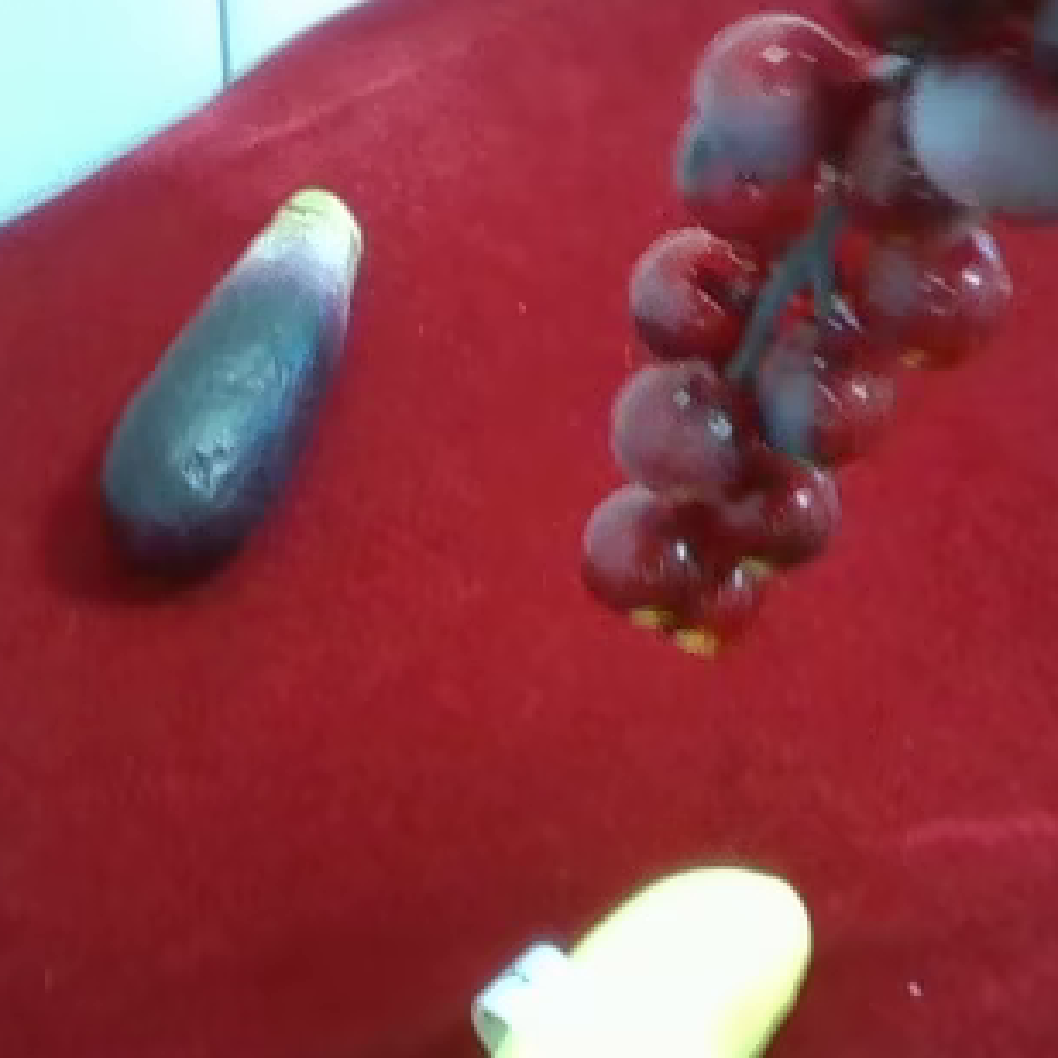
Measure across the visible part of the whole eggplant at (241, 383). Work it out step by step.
Physical size ≈ 4.1 cm
Endpoints: (178, 337), (306, 430)
Size in pixels = √((306 − 178)² + (430 − 337)²) = 158 px
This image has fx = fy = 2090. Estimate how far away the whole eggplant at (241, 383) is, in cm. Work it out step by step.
Depth = focal length × physical size ÷ size in pixels = 2090 × 4.1 ÷ 158 = 54.2 cm
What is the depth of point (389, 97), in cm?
69.0
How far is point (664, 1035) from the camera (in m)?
0.411
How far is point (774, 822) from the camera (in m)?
0.493
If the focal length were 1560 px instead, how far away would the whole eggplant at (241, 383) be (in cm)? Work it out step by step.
Depth = focal length × physical size ÷ size in pixels = 1560 × 4.1 ÷ 158 = 40.5 cm
